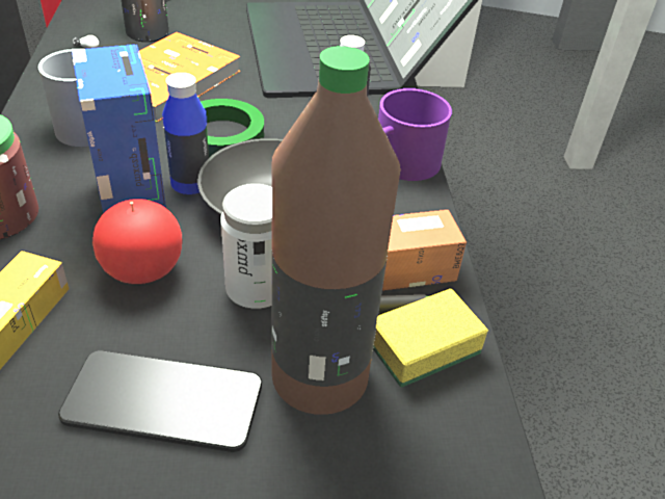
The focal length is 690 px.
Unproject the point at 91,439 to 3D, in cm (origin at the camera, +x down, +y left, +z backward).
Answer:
(15.5, 19.6, -56.7)

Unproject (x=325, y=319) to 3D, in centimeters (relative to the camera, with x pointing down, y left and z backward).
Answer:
(5.2, 0.5, -51.4)

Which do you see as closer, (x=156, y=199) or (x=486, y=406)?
(x=486, y=406)

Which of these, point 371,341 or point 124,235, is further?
point 124,235

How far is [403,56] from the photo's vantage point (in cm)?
102.4

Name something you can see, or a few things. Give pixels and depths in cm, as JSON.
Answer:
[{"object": "bottle", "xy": [184, 133], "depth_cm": 75.3}, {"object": "phone", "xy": [163, 400], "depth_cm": 58.8}, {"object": "laptop", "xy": [322, 26], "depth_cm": 113.3}]

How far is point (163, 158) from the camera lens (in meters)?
0.857

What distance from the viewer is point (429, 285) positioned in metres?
0.721

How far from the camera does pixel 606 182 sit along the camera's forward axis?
225.2cm

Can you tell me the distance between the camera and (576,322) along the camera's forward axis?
1780 millimetres

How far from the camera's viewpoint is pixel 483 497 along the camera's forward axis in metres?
0.548

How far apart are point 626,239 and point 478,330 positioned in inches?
62.78

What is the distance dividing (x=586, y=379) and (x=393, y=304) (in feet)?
3.739

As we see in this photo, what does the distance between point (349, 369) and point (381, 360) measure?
8.3 centimetres

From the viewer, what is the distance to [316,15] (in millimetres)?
1161

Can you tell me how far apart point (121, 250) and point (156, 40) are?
547 mm

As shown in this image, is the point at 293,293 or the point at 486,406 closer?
the point at 293,293

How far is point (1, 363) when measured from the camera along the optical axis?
61.1cm
